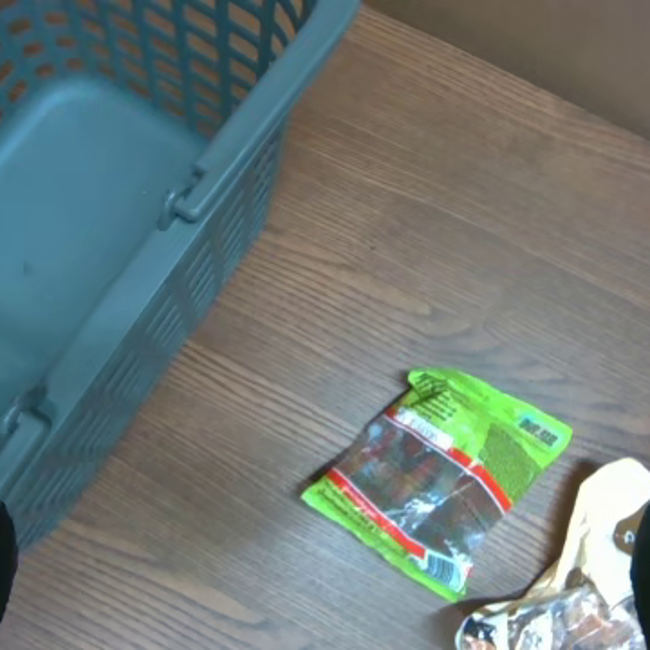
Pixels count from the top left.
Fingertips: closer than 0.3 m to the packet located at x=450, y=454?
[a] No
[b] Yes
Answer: a
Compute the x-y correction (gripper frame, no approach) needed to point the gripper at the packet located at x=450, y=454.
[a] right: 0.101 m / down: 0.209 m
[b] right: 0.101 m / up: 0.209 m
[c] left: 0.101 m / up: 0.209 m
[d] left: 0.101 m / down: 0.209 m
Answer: a
